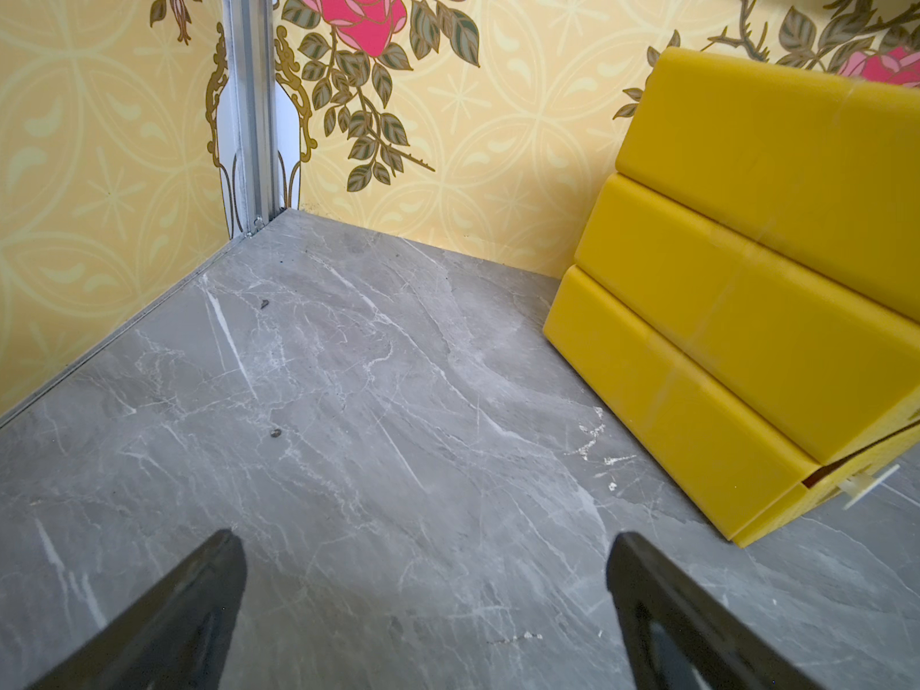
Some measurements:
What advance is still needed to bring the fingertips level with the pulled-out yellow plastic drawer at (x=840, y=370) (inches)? 3.7 inches
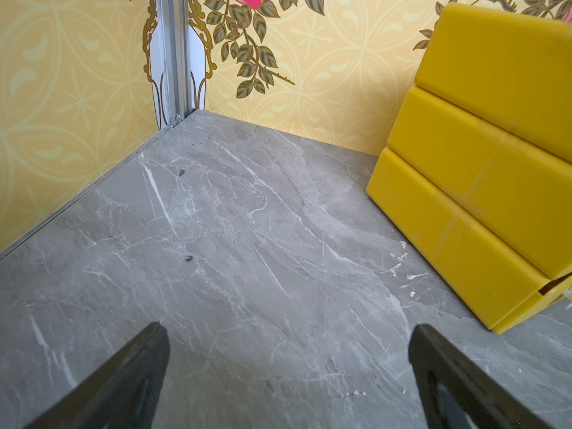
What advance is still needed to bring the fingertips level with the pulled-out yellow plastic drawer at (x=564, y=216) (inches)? 3.7 inches
